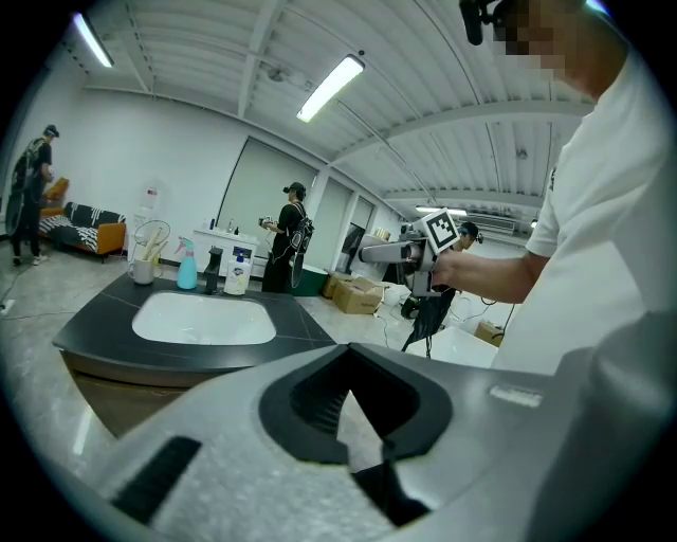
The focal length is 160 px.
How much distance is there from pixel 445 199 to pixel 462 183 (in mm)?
483

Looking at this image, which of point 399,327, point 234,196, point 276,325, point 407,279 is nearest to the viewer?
point 407,279

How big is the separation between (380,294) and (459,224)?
2.67 m

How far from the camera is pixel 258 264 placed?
271.1cm

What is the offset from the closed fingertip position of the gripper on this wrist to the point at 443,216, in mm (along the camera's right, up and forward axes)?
(174, 147, 139)

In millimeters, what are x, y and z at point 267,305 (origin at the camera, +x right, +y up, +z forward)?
(-323, -159, 648)

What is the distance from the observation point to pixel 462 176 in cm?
210.5

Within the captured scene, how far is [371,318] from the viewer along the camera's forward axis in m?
3.10

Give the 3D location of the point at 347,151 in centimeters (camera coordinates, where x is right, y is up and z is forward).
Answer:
(11.1, 213.9, 253.3)

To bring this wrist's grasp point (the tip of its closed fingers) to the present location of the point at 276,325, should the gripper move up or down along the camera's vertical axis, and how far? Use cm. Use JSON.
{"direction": "down", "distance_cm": 15.1}

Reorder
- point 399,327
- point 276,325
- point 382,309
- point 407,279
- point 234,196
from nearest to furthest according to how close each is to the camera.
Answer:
point 407,279 → point 276,325 → point 234,196 → point 399,327 → point 382,309

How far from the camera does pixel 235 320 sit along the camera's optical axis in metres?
0.47

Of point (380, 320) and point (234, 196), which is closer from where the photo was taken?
point (234, 196)

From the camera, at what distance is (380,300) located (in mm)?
3264

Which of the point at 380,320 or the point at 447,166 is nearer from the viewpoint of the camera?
the point at 447,166

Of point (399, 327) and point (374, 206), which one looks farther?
point (374, 206)

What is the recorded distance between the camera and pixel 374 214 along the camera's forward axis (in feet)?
14.27

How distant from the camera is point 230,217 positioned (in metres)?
2.48

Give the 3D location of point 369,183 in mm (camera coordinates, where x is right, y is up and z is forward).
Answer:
(700, 2115, 3650)

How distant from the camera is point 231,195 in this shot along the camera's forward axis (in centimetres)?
239.4

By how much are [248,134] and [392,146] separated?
257.2 cm

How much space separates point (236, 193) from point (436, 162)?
3.49 m

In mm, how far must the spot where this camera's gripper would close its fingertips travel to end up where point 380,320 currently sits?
3293

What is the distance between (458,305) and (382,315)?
2.06 m

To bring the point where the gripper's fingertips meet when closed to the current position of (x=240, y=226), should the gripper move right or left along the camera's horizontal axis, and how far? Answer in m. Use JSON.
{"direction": "left", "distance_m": 1.882}

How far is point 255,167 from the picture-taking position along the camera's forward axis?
248.8 cm

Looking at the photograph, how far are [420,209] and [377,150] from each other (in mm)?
1702
